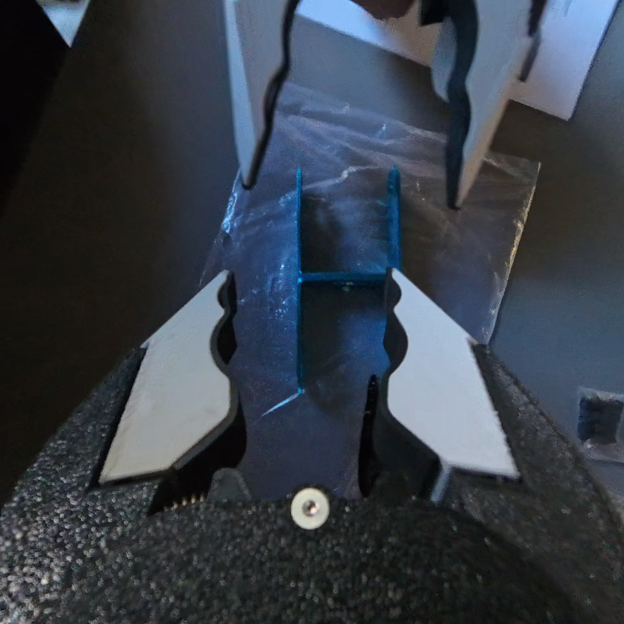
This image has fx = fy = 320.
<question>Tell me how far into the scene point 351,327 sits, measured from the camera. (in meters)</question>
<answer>0.194 m</answer>
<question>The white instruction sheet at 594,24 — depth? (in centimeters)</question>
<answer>19.9 cm</answer>
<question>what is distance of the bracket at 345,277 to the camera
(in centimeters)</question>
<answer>17.2 cm</answer>
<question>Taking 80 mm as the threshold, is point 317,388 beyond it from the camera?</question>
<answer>Yes</answer>
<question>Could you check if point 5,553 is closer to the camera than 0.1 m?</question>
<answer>Yes</answer>
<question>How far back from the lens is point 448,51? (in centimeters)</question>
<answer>14.0 cm</answer>
